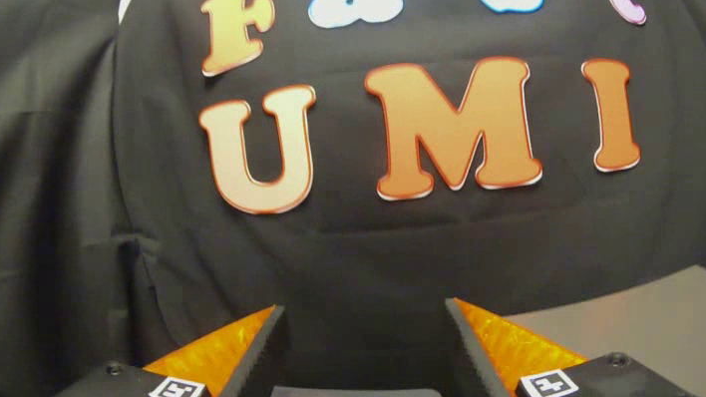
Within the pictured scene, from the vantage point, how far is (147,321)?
0.671 m

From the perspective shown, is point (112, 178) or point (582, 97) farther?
point (112, 178)

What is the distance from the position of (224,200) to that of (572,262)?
0.832m

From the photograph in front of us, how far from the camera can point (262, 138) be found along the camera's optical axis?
2.215ft

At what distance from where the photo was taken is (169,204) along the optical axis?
746mm

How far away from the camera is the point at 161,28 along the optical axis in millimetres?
697

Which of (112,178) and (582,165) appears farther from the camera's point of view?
(112,178)

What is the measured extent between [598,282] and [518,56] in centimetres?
64.2

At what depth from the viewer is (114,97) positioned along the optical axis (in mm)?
697

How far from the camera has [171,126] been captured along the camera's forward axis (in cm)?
72.0

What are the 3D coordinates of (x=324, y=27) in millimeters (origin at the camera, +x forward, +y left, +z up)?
(619, 68, 434)

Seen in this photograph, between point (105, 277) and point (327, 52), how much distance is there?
0.809 meters

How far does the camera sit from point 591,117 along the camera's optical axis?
1.753 feet

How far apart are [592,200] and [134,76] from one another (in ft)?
4.146

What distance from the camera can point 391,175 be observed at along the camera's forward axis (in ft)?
2.061

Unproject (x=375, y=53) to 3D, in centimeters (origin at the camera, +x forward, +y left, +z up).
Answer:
(60.3, -4.4, 34.4)
